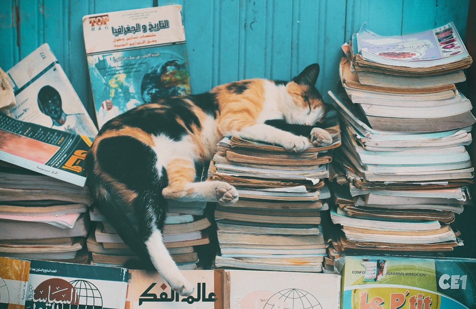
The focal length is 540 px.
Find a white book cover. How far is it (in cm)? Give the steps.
Location: (169, 298)
Opposite edges: (127, 292), (223, 289)
Apparent size = √((223 − 127)² + (292 − 289)²) = 96 px
Real size ≈ 16.5 cm
Depth = focal length × real size / apparent size = 540 × 16.5 / 96 = 92.8 cm
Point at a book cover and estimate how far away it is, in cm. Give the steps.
Location: (135, 58)
Opposite edges: (94, 103), (181, 5)
Apparent size = √((181 − 94)² + (103 − 5)²) = 131 px
Real size ≈ 26.2 cm
Depth = focal length × real size / apparent size = 540 × 26.2 / 131 = 108.0 cm
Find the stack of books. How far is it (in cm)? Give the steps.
Location: (273, 204)
Opposite edges: (259, 268), (330, 107)
Apparent size = √((330 − 259)² + (268 − 107)²) = 176 px
Real size ≈ 31.1 cm
Depth = focal length × real size / apparent size = 540 × 31.1 / 176 = 95.4 cm
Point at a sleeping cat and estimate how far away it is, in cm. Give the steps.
Location: (188, 141)
Opposite edges: (101, 210), (318, 73)
Apparent size = √((318 − 101)² + (210 − 73)²) = 257 px
Real size ≈ 46.1 cm
Depth = focal length × real size / apparent size = 540 × 46.1 / 257 = 96.9 cm
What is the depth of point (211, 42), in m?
1.091
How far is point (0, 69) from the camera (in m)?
1.051
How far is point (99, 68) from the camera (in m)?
1.080
